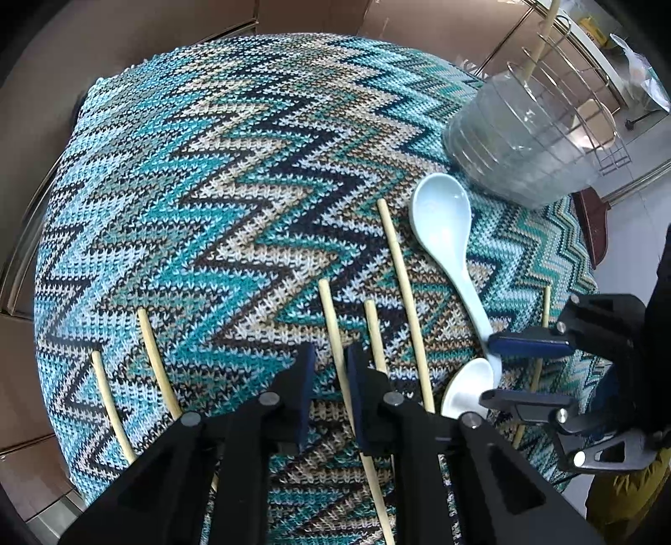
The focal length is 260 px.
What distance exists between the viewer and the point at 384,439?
2.48 inches

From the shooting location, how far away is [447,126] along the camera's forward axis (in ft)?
0.56

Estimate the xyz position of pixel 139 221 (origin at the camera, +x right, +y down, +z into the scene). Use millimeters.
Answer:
(-110, -34, 113)

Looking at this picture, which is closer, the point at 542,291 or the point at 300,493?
the point at 300,493

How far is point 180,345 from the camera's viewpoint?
4.24 inches

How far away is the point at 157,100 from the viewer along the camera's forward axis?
0.13 meters

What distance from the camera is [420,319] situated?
0.14 metres

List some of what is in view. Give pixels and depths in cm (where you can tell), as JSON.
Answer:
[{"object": "zigzag knitted cloth", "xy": [218, 176], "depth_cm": 12.9}, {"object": "bamboo chopstick", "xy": [335, 335], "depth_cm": 12.6}, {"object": "clear plastic liner", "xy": [533, 138]}, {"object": "pale blue spoon", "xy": [448, 234], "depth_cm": 14.4}]

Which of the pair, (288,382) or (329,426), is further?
(329,426)

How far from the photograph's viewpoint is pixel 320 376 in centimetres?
12.1

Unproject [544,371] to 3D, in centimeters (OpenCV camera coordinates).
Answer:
(18.4, 7.7, 15.6)

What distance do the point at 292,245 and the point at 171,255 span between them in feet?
0.21

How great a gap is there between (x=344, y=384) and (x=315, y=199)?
0.10 metres

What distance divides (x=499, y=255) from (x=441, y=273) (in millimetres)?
64

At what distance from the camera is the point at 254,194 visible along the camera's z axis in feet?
0.43

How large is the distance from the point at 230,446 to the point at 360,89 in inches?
9.60

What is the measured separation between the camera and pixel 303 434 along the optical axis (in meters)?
0.07
